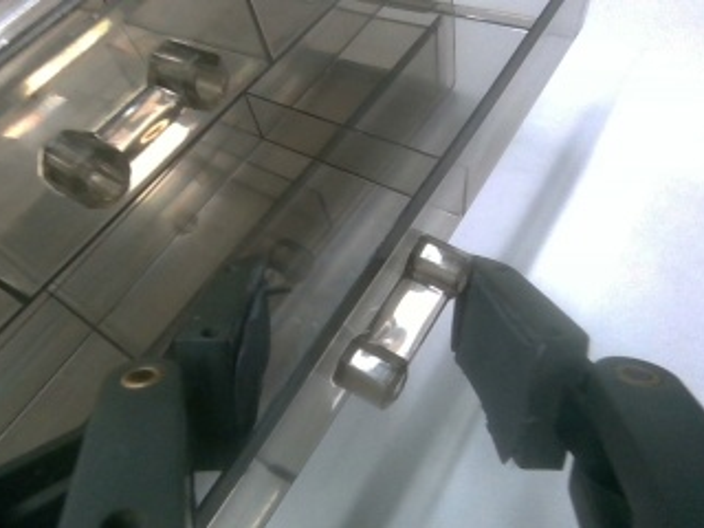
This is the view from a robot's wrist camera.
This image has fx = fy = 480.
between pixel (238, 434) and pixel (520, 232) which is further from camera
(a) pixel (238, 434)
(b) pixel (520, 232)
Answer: (b) pixel (520, 232)
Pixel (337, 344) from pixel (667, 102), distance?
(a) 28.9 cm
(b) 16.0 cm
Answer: (b) 16.0 cm
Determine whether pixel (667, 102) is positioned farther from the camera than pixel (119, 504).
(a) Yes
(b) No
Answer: (a) Yes
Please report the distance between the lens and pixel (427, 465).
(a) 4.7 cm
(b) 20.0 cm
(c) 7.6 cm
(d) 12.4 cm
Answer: (d) 12.4 cm
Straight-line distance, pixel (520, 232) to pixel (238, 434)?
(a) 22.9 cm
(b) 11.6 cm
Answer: (b) 11.6 cm
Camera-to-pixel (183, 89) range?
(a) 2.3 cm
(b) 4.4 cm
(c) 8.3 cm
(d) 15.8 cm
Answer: (c) 8.3 cm
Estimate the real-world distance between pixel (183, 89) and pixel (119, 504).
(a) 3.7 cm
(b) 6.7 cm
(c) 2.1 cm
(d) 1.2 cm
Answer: (b) 6.7 cm
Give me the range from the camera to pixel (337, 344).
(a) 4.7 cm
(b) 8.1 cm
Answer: (b) 8.1 cm
